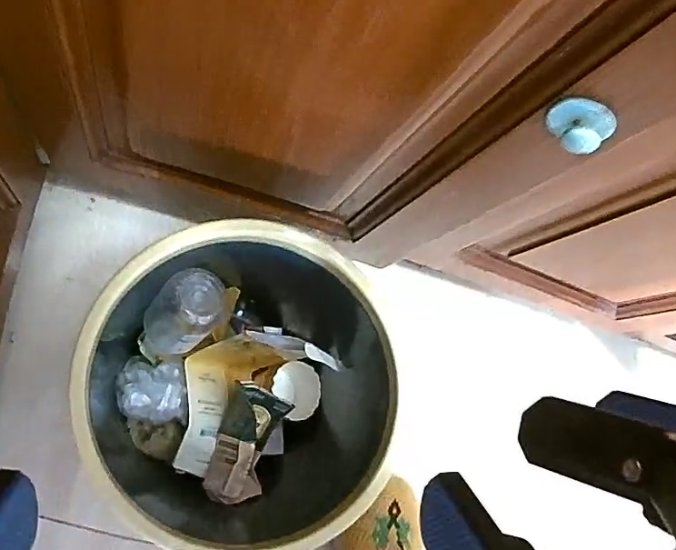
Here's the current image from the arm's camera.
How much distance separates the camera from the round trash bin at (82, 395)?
approx. 31.6 cm
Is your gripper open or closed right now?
My gripper looks open, with its fingers spread apart at the edges of the view.
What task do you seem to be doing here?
I seem to be either dropping something into a trash bin or picking something out of it.
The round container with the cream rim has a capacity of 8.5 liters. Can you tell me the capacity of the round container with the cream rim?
Its capacity is 8.5 liters.
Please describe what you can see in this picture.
I'm looking down into a round, cream-rimmed bin holding a clear plastic container, crumpled plastic and assorted packaging, beside brown wooden panels with a pale blue knob on a light floor.
